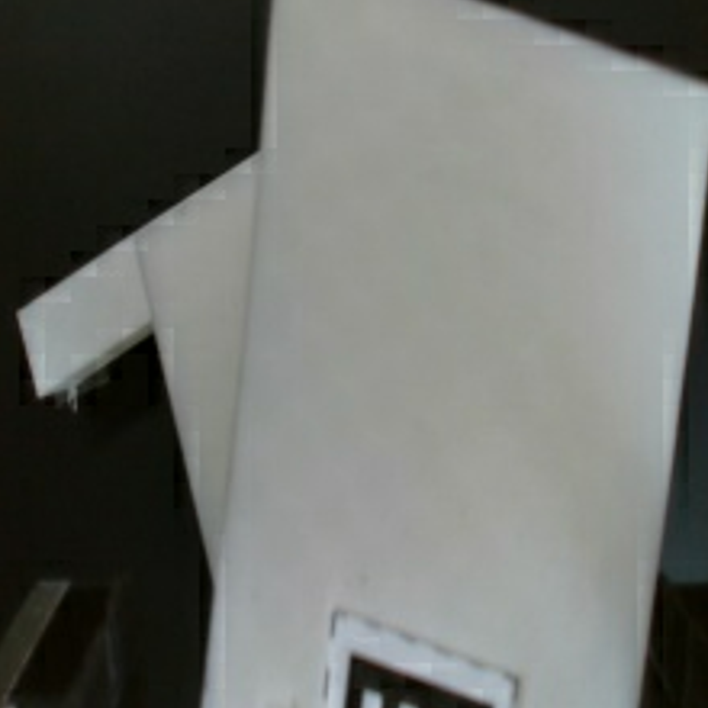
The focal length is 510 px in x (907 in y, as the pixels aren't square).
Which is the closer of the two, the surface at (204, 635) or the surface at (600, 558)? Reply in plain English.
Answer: The surface at (600, 558) is closer.
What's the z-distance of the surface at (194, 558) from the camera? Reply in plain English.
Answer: It's 235 millimeters away.
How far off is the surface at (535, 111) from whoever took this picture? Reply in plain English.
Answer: Depth: 69 millimeters.
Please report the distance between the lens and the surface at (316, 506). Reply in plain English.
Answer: Approximately 71 millimeters.
